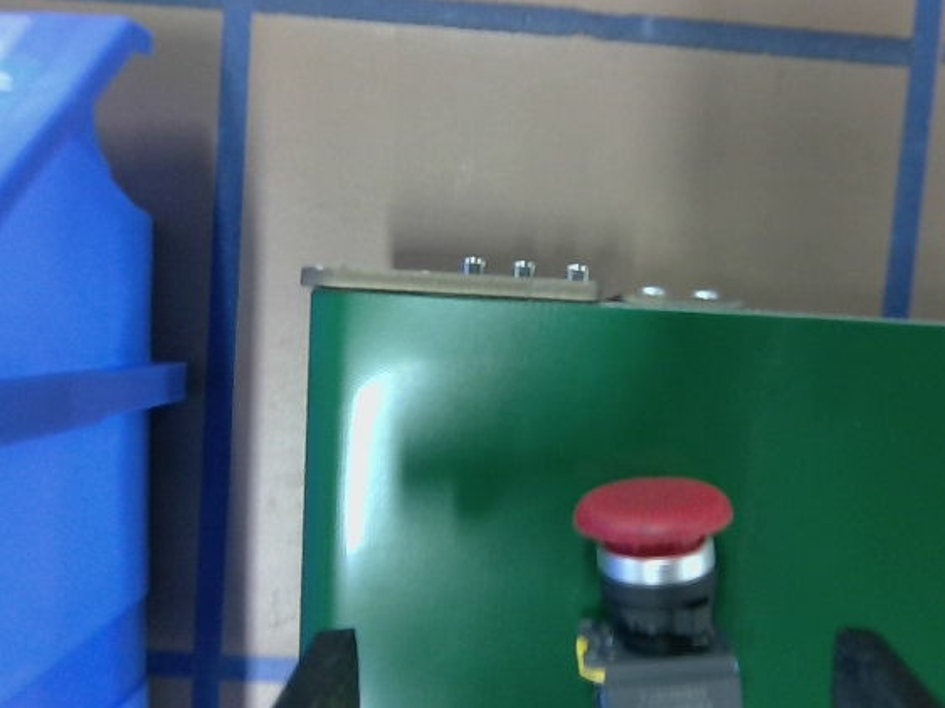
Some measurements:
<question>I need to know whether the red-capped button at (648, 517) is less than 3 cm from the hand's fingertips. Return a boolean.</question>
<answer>False</answer>
